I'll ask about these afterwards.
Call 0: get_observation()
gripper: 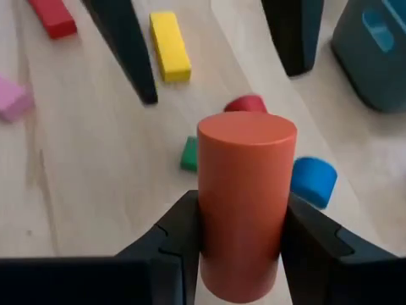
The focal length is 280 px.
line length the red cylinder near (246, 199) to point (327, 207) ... 17.8 centimetres
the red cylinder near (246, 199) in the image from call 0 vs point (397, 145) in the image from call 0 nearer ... The red cylinder near (246, 199) in the image from call 0
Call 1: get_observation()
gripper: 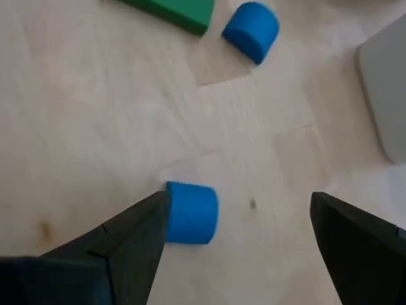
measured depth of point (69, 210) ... 15.6 centimetres
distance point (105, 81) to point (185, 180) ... 8.0 centimetres
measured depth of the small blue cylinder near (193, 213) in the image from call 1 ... 15.8 centimetres
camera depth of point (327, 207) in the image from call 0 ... 22.3 centimetres
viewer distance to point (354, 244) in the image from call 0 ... 6.2 centimetres
